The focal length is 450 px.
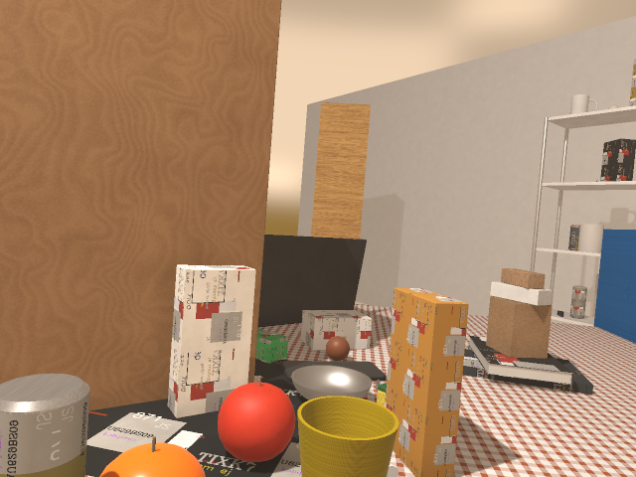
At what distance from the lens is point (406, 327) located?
479 millimetres

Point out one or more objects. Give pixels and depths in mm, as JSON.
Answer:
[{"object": "box", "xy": [210, 336], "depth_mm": 545}, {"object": "laptop", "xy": [307, 276], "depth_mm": 1053}]

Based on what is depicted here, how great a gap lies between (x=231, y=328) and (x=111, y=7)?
15.68 inches

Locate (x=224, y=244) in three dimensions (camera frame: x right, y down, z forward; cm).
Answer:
(-12.7, 0.9, 61.2)

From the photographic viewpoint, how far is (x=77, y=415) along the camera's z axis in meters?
0.26

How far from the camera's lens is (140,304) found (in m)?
0.56

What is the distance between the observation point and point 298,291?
104.6 cm

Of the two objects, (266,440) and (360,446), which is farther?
(266,440)

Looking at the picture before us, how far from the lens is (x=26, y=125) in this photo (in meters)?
0.48

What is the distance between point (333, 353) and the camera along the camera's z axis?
78.3 centimetres

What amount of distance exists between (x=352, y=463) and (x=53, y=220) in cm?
40.3

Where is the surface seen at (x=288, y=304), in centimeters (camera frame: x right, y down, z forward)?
(-6.7, 15.2, 103.7)

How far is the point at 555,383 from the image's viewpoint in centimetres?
73.8

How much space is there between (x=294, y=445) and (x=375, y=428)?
0.444ft

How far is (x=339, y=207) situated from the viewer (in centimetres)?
260.6

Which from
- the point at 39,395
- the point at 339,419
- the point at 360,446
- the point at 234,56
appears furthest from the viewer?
the point at 234,56

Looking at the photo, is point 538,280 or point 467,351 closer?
point 538,280

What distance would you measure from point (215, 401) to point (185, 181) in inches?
10.95
